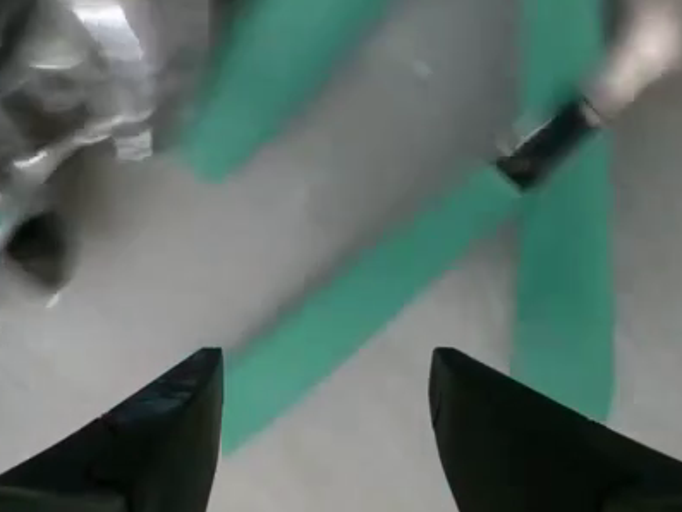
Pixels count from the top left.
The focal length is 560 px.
How far from the camera would you say the surface at (566,399) is?
A: 131 millimeters
B: 466 millimeters
C: 69 millimeters
D: 247 millimeters
A
Find the depth of the surface at (571,150).
A: 179 millimeters
B: 109 millimeters
B
Is it the case that the surface at (533,43) lies farther from the camera than the surface at (619,330)?
A: Yes
B: No
B
Depth to the surface at (42,200), please.
A: 30 millimeters
B: 14 millimeters
C: 63 millimeters
D: 132 millimeters
D
What's the depth to the surface at (353,224)?
A: 85 millimeters
B: 125 millimeters
B
Find the distance between the surface at (397,263) and the camera.
A: 127 millimeters
B: 80 millimeters
A
